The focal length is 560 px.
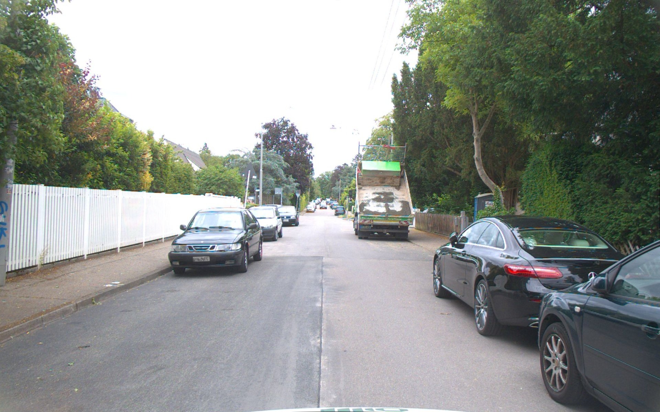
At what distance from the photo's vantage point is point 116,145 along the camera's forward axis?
48.2ft

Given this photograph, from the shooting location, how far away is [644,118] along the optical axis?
11.6m

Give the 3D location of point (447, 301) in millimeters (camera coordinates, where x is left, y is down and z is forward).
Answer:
(-1872, 1576, 9302)

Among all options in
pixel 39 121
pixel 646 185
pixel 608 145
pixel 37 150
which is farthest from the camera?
pixel 608 145

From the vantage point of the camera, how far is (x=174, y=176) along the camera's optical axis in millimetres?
22463

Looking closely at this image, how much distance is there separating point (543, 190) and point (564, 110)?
396 cm

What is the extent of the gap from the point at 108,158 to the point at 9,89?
6312 millimetres

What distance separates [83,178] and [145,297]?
4.82 metres

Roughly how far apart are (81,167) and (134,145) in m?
3.17

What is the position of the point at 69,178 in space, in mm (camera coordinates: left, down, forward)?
(6190, -547, 12950)

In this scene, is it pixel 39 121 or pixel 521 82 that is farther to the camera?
pixel 521 82

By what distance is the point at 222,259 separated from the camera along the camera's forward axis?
12.0 meters

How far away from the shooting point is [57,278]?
34.4 ft

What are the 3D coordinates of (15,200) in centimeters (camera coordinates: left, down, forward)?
(561, -3, 975)

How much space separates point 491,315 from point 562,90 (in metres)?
5.14

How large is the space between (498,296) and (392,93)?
22.1 m

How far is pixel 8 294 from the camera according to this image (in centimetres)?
876

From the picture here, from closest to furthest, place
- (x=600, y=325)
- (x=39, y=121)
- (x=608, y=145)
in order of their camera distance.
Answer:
1. (x=600, y=325)
2. (x=39, y=121)
3. (x=608, y=145)

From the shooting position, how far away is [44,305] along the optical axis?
8.07m

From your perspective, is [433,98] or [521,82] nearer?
[521,82]

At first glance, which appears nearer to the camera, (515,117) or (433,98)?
(515,117)

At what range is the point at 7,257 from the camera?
9.24 metres

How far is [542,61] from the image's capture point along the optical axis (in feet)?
36.7
